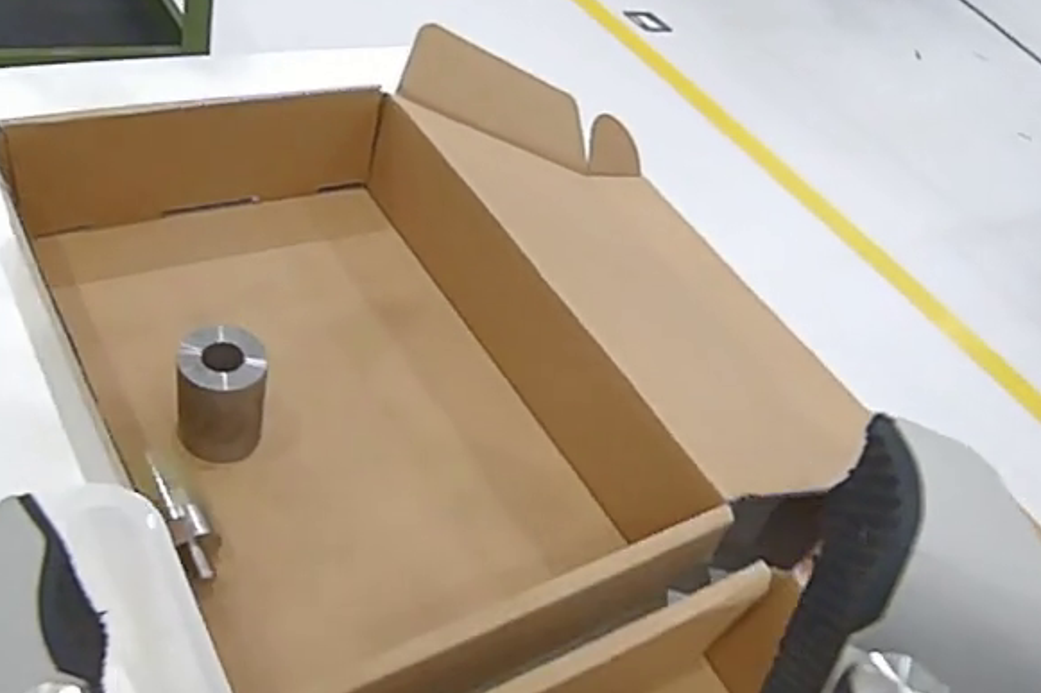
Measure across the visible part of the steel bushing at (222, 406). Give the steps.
Real size ≈ 6.0 cm
Edges: (222, 326), (222, 462)
Apparent size = 462 − 326 = 136 px
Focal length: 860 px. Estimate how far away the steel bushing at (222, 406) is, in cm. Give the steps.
Distance = focal length × real size ÷ apparent size = 860 × 6.0 ÷ 136 = 37.9 cm
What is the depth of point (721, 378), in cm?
45.6
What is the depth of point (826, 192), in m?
2.04
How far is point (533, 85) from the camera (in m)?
0.58
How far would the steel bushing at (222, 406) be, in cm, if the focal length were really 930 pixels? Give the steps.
Distance = focal length × real size ÷ apparent size = 930 × 6.0 ÷ 136 = 41.0 cm
